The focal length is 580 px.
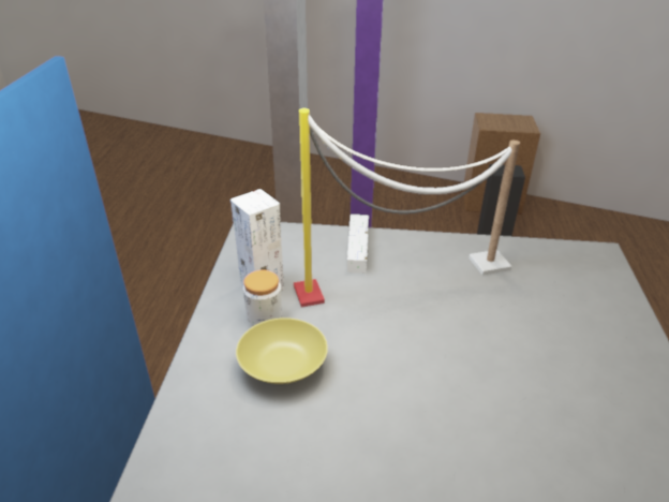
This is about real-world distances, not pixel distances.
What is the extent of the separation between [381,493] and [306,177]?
57.8 centimetres

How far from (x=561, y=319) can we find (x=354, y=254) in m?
0.479

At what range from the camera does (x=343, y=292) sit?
1.300m

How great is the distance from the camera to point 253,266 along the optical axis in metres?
1.220

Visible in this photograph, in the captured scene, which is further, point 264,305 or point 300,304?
point 300,304

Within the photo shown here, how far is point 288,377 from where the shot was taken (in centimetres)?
108.4

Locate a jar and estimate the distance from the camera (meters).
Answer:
[262, 296], 1.157 meters

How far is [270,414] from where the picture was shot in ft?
3.337

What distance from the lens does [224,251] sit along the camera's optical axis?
142.7 centimetres

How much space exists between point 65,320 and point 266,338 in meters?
0.570

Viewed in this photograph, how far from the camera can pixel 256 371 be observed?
3.568 ft

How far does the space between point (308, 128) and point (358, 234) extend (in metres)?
0.418

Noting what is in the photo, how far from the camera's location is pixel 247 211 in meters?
1.151

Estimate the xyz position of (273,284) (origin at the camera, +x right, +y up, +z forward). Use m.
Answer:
(-0.120, -0.067, 1.162)

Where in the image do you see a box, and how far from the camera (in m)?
[257, 235], 1.183 m

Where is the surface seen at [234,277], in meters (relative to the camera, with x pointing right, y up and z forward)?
(-0.229, -0.061, 1.343)

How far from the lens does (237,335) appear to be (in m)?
1.184

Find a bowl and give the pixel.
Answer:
[281,350]

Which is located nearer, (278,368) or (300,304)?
(278,368)
